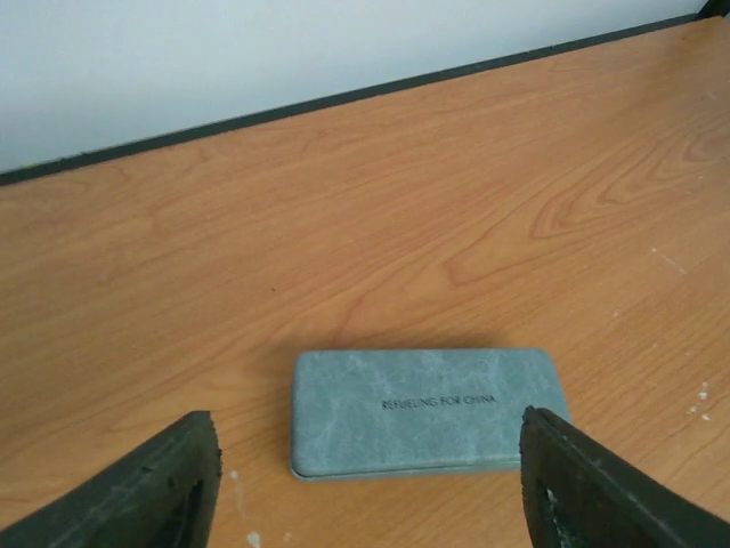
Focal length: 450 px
depth from camera for the oblong grey-blue case
(in centimeters) A rough figure will do. About 24 cm
how wide the oblong grey-blue case is (centimeters)? A rough figure will do. About 7 cm
What's the end-to-end length of the oblong grey-blue case (centimeters)? A rough figure will do. About 16 cm
